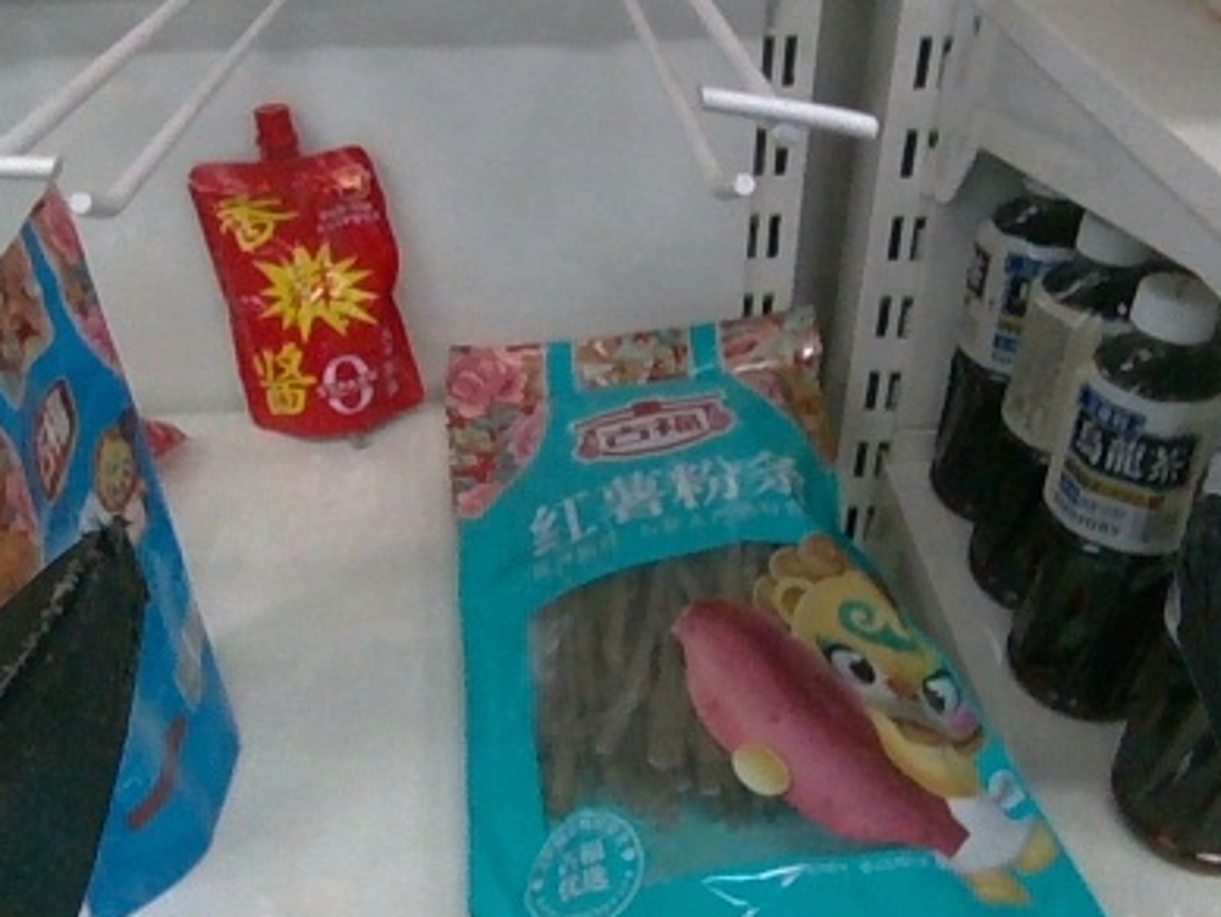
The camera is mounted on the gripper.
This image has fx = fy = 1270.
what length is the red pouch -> 18 centimeters
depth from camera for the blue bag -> 44 centimeters
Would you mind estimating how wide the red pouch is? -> 9 centimeters
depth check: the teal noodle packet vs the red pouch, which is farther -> The red pouch
